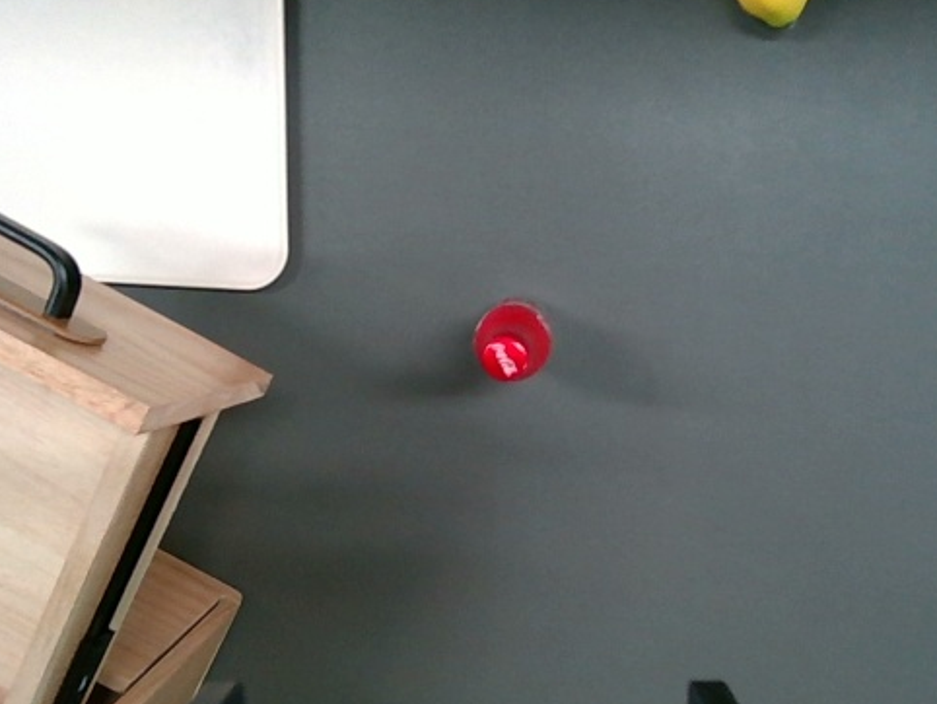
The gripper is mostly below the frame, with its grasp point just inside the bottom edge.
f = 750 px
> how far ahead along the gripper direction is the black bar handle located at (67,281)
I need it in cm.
Roughly 22.1 cm.
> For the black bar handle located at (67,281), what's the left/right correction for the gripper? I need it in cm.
Left: 20.6 cm.
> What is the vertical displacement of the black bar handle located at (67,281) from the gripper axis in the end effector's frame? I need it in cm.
Up: 10.2 cm.
